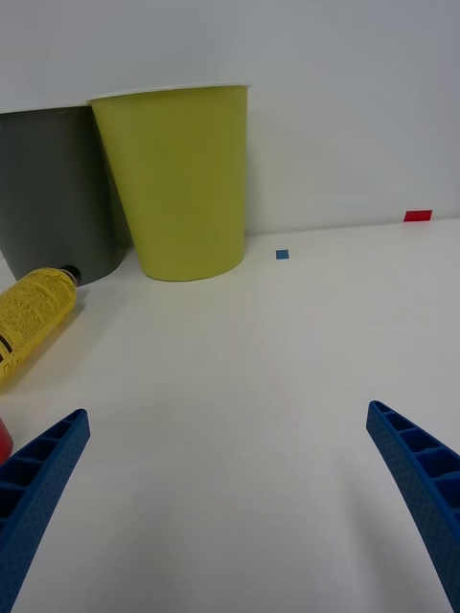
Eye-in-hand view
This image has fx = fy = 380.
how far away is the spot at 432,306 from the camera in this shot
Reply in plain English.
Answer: The range from the camera to the spot at 432,306 is 39.2 cm.
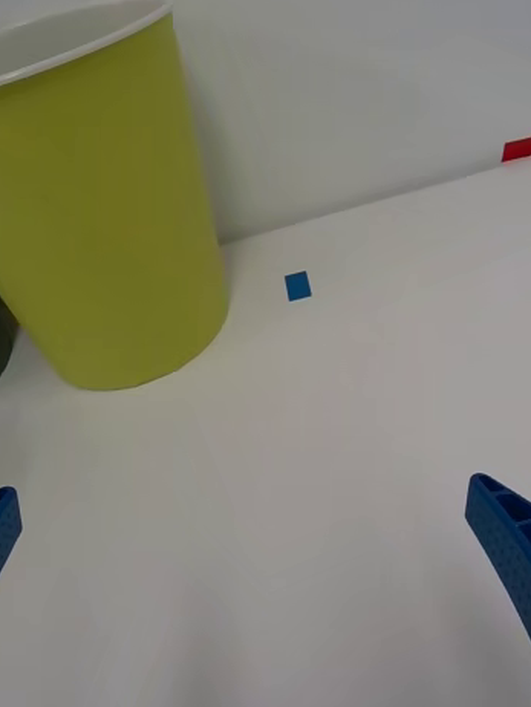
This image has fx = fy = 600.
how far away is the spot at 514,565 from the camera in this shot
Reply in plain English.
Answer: The range from the camera to the spot at 514,565 is 12.5 cm.
